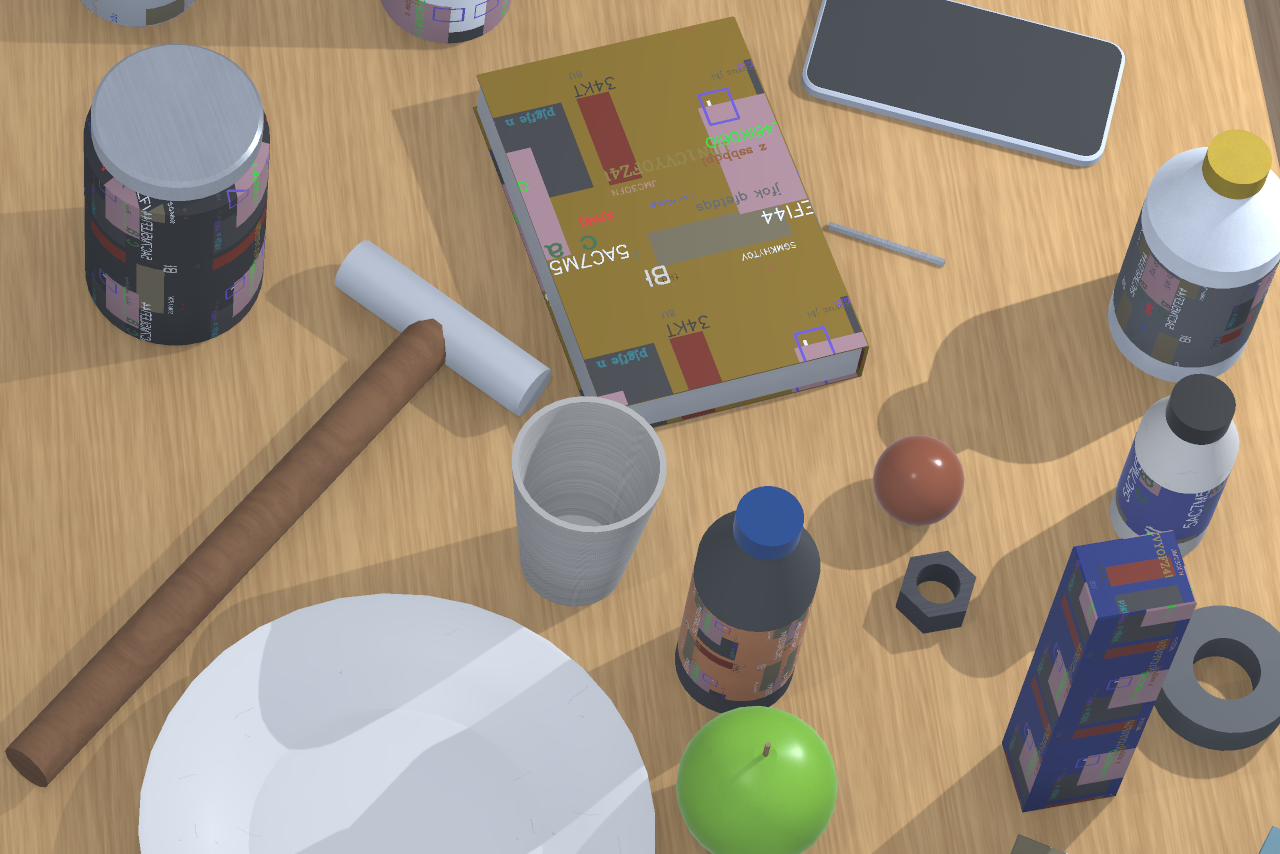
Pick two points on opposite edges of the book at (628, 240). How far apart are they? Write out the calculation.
Actual span ≈ 13.7 cm
Endpoints: (536, 275), (799, 176)
Apparent span = √((799 − 536)² + (275 − 176)²) = 281 px
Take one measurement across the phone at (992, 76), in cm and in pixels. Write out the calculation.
Actual span ≈ 15.3 cm
Endpoints: (814, 30), (1113, 108)
Apparent span = √((1113 − 814)² + (108 − 30)²) = 309 px
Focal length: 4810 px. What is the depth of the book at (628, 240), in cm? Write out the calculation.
Distance from the camera = focal length × actual span ÷ apparent span = 4810 × 13.7 ÷ 281 = 234.5 cm
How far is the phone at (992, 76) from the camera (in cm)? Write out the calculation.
Distance from the camera = focal length × actual span ÷ apparent span = 4810 × 15.3 ÷ 309 = 238.2 cm
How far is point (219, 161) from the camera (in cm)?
216.1
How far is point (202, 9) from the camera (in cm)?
237.1
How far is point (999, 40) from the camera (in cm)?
239.6
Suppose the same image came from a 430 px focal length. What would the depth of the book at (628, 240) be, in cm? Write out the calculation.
Distance from the camera = focal length × actual span ÷ apparent span = 430 × 13.7 ÷ 281 = 21.0 cm
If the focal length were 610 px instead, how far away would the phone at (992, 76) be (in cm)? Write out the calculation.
Distance from the camera = focal length × actual span ÷ apparent span = 610 × 15.3 ÷ 309 = 30.2 cm
